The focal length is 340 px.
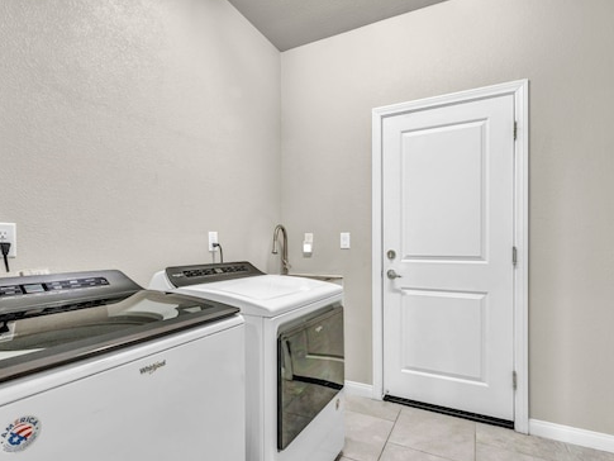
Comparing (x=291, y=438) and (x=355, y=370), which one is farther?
(x=355, y=370)

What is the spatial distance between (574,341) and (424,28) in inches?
85.3

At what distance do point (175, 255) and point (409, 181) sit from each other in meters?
1.59

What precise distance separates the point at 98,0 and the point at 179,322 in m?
1.47

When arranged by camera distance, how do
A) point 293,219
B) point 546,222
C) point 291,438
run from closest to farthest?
point 291,438 < point 546,222 < point 293,219

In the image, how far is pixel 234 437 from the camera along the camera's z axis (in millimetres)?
1079

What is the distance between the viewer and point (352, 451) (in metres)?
1.83

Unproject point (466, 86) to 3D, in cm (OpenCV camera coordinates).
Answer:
(102, -92, 223)

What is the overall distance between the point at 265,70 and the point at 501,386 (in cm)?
274

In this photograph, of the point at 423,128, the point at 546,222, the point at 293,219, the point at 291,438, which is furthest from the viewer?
the point at 293,219

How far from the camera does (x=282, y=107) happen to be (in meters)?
2.88

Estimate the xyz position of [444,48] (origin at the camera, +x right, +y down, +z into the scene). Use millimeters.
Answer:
(911, -1192, 2309)

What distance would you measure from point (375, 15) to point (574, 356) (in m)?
2.50

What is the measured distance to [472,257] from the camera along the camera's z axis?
2.19 meters

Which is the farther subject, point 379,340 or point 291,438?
point 379,340

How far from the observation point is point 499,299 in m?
2.10

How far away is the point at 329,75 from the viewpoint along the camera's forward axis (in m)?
2.70

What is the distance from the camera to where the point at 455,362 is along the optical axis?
2.21 m

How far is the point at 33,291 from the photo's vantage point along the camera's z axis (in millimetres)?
1135

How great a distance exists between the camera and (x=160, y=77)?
181 cm

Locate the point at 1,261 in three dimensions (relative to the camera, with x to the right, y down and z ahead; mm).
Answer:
(-1068, 111, 1208)

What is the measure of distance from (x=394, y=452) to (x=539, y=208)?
162 cm

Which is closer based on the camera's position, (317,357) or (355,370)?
(317,357)
